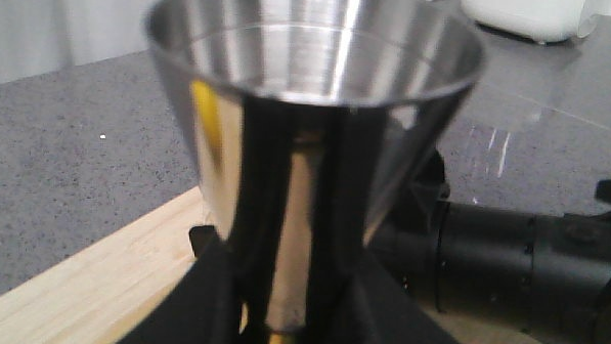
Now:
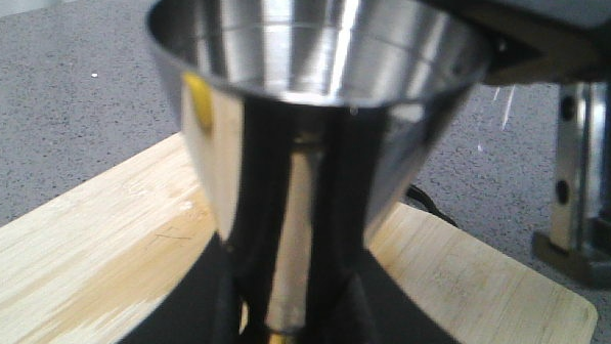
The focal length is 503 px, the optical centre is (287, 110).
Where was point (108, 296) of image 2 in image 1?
out of view
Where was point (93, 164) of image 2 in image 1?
[101, 224]
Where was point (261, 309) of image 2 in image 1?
on the gripper
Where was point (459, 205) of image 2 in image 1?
hidden
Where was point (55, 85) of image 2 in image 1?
[66, 147]
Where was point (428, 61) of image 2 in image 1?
moved
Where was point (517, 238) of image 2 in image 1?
hidden
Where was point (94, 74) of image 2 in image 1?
[103, 136]
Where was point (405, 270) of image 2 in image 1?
hidden
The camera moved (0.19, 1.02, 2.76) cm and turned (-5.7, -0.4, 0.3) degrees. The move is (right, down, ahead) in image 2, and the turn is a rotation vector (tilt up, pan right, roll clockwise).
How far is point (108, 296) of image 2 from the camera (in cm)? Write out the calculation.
Match in image 1: out of view, so can't triangulate
Depth by eye ≈ 25.8 cm
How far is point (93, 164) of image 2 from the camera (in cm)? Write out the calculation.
Match in image 1: (101, 224)
Lens distortion: small
Corrected for the turn = (101, 224) rotated by (5.7, 0.4, -0.3) degrees = (109, 173)
Disparity in x = 109 − 93 = 16 px
Pixels from centre = 109 − 287 = -178 px
Depth = (focal length × move right − pixels from centre × move ahead) / disparity = (503 × 0.19 − (-178) × 2.76) / 16 = (95.57 − (-491.28)) / 16 = 586.85 / 16 = 36.7 cm
